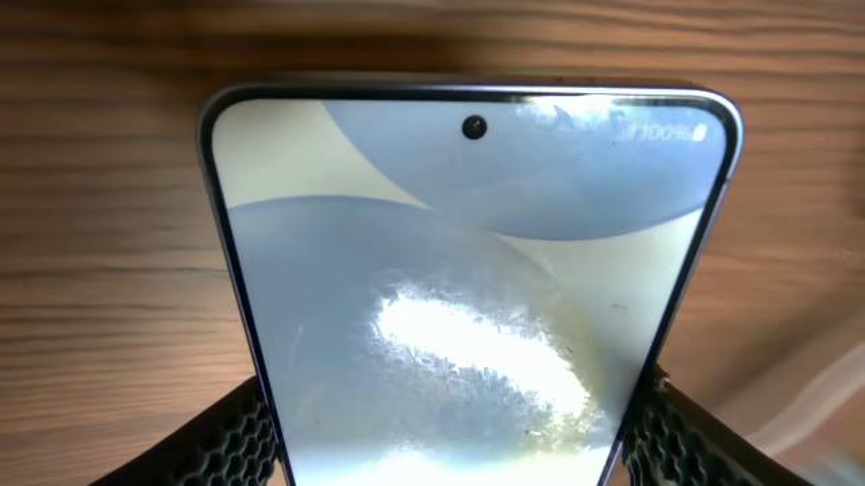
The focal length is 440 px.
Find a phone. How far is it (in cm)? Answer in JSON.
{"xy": [464, 223], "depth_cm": 6.4}
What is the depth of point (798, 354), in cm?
35.2
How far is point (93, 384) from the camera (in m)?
0.136
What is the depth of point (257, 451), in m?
0.061
